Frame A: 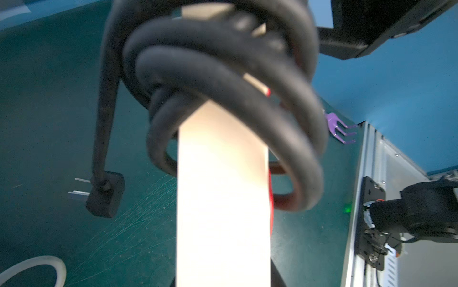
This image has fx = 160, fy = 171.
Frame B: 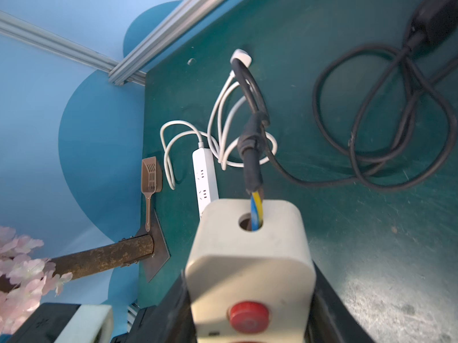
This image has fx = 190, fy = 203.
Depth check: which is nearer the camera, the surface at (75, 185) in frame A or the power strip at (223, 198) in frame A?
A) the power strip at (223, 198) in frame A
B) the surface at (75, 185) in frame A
A
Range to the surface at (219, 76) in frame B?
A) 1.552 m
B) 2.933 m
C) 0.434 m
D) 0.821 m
C
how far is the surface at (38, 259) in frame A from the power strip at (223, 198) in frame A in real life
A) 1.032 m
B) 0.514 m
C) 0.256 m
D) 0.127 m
C
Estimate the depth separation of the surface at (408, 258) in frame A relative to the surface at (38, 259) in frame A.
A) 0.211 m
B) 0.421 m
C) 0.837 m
A
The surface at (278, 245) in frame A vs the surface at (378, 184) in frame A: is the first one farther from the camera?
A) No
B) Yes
A
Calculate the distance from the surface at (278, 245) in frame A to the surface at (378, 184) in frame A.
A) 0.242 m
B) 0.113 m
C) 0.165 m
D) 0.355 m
D
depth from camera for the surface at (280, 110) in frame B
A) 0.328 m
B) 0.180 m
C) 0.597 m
A
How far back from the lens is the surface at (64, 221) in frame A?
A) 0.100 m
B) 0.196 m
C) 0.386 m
B
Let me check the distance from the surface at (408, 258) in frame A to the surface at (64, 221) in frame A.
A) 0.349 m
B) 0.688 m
B
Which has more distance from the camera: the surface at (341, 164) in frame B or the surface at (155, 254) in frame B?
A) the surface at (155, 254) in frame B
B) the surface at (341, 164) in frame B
A
